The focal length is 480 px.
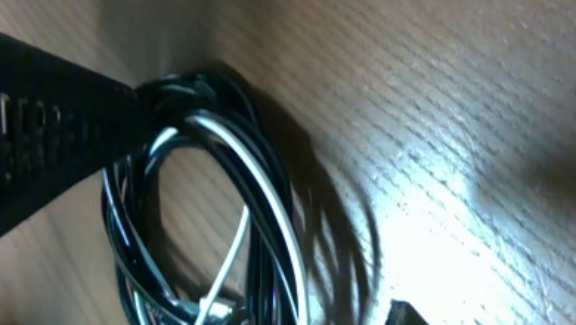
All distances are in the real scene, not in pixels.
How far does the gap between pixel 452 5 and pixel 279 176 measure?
0.233 feet

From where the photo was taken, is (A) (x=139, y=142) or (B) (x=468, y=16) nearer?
(B) (x=468, y=16)

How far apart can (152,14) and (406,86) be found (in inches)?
4.32

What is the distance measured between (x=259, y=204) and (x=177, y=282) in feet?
0.247

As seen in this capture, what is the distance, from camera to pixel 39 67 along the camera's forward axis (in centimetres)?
13.6

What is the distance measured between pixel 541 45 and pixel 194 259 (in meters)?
0.146

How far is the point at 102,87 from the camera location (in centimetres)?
15.6

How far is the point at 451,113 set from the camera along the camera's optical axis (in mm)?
125

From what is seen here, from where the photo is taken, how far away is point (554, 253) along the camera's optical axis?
0.373 ft

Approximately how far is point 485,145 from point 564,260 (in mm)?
34

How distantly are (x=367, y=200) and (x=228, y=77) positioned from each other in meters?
0.066

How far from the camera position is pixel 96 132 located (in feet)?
0.519

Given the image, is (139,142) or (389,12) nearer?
(389,12)

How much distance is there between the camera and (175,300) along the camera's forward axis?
0.635 feet

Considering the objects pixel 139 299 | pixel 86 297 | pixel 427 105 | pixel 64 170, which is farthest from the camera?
pixel 86 297

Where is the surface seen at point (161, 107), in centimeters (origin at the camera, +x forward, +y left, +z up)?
(17.8, 4.6, 2.0)

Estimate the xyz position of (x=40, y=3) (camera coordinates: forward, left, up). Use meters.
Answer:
(0.238, 0.119, 0.076)

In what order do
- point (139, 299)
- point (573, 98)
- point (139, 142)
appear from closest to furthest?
point (573, 98)
point (139, 142)
point (139, 299)

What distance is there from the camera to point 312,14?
14.6 cm

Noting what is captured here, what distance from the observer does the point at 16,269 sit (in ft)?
0.993

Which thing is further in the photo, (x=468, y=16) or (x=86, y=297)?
(x=86, y=297)

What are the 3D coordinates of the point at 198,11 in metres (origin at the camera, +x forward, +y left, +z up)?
(0.175, 0.032, 0.054)

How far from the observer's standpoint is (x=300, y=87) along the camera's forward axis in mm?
153
